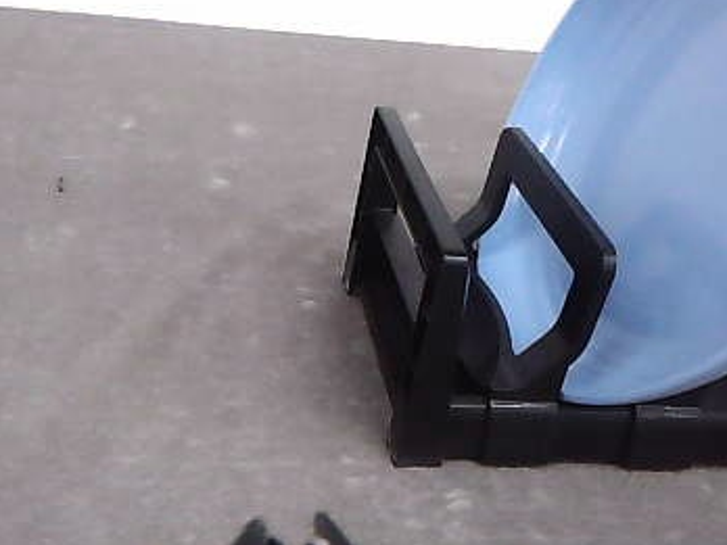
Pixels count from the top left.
What's the z-distance of the rack at [473, 364] from the camera in millimetres? Number only.
Answer:
329
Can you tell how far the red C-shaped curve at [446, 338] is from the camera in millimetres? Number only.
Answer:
no red C-shaped curve in this image
Point [134, 479] is less than 400 mm from camera, true? Answer yes or no.
Answer:
yes
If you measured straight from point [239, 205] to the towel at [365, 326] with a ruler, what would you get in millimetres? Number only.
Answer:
can't see any towel
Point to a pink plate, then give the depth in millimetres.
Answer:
not in this picture
